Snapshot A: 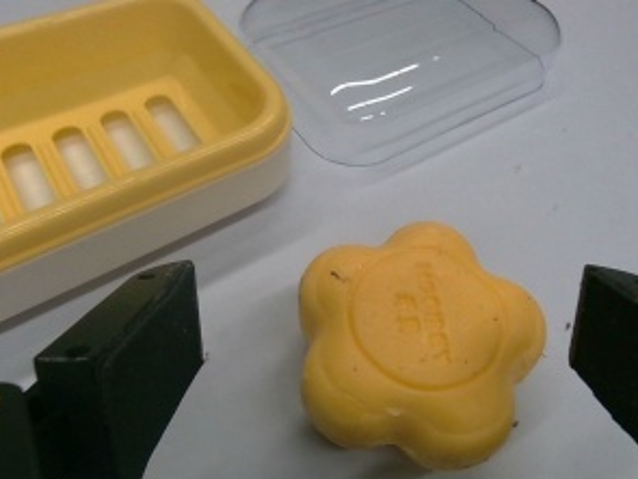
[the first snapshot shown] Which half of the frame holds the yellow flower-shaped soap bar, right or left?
right

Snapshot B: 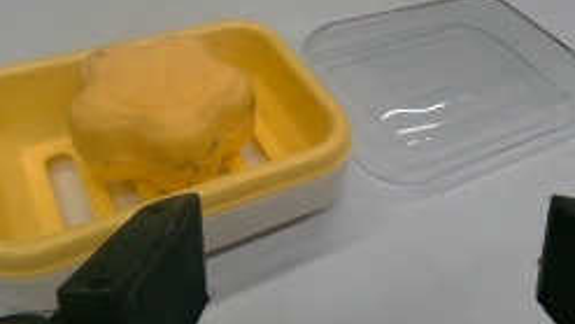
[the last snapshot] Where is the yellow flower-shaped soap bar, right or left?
left

